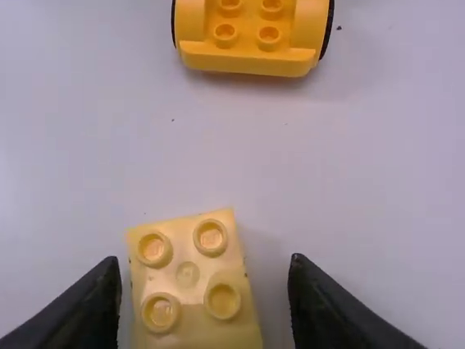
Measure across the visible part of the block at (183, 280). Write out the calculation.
Actual size ≈ 3.1 cm
Endpoints: (132, 283), (248, 278)
Size in the image = √((248 - 132)² + (283 - 278)²) = 116 px
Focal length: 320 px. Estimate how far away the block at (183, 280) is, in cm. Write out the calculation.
Depth = focal length · actual size / size in the image = 320 · 3.1 / 116 = 8.6 cm
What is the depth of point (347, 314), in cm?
6.0
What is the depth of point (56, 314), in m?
0.06
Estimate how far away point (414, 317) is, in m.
0.10
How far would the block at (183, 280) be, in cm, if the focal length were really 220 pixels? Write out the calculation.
Depth = focal length · actual size / size in the image = 220 · 3.1 / 116 = 5.9 cm
